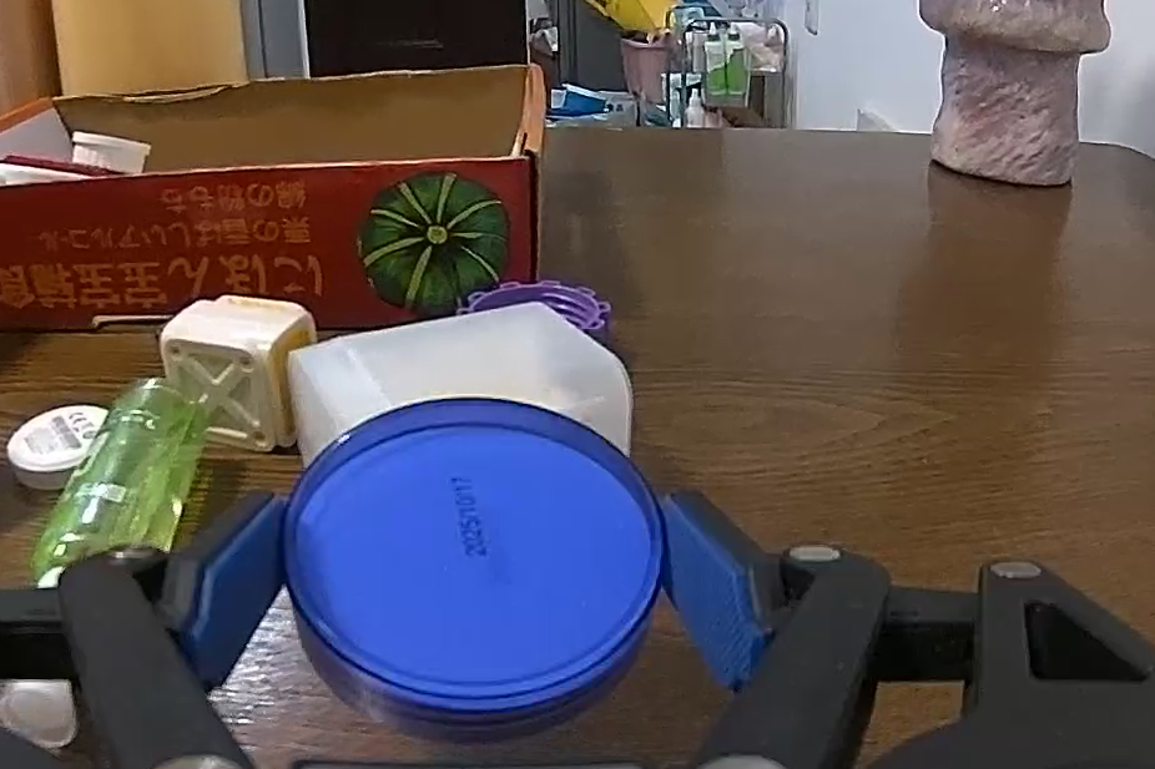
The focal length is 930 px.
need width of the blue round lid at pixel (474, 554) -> Something like 5.8 cm.
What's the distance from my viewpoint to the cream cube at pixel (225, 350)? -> Its depth is about 28.2 cm.
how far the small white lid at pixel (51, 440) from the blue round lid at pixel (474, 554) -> Looks like 20.4 cm.
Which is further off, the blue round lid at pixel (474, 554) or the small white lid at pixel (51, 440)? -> The small white lid lies farther out.
